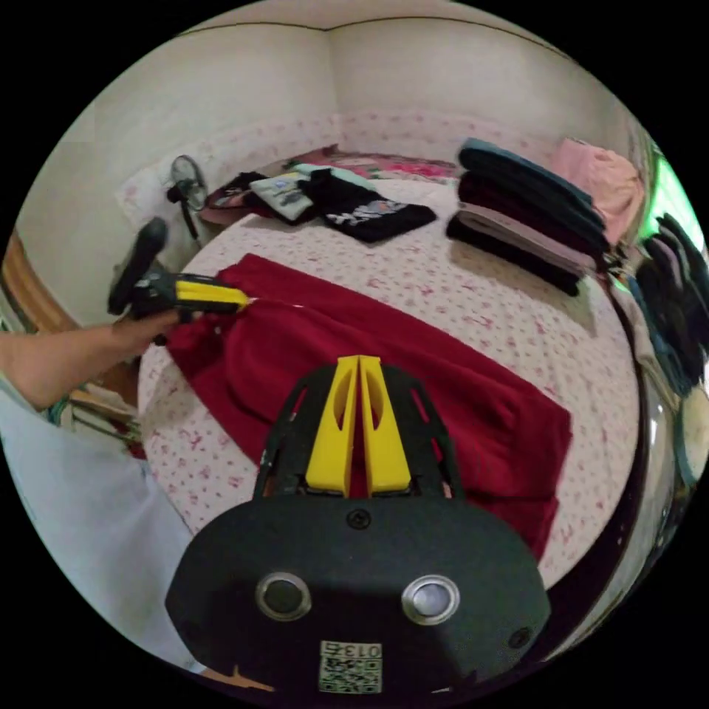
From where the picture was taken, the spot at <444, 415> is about 7.5 inches away.
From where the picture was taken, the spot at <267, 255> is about 15.5 inches away.
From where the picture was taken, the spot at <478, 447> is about 6.5 inches away.
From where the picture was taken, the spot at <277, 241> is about 16.6 inches away.
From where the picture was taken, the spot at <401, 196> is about 20.8 inches away.
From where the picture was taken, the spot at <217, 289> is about 8.8 inches away.
